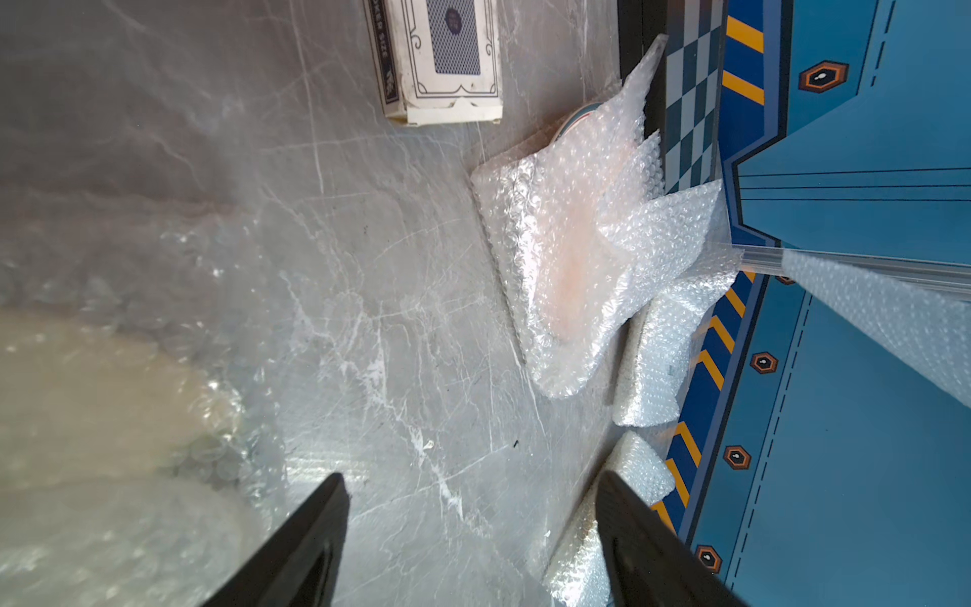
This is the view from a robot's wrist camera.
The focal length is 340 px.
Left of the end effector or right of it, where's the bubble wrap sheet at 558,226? Pretty sure it's right.
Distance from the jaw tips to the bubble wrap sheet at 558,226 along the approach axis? Looks like 14.3 centimeters.
